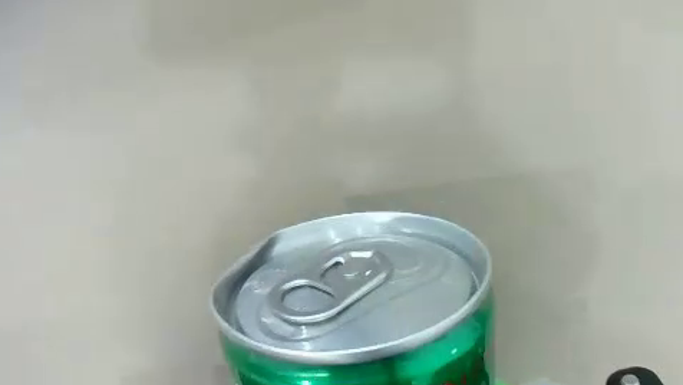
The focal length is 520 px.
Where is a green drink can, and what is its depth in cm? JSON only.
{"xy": [355, 316], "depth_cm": 10.0}
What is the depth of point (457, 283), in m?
0.11
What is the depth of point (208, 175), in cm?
12.9
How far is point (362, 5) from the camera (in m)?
0.12
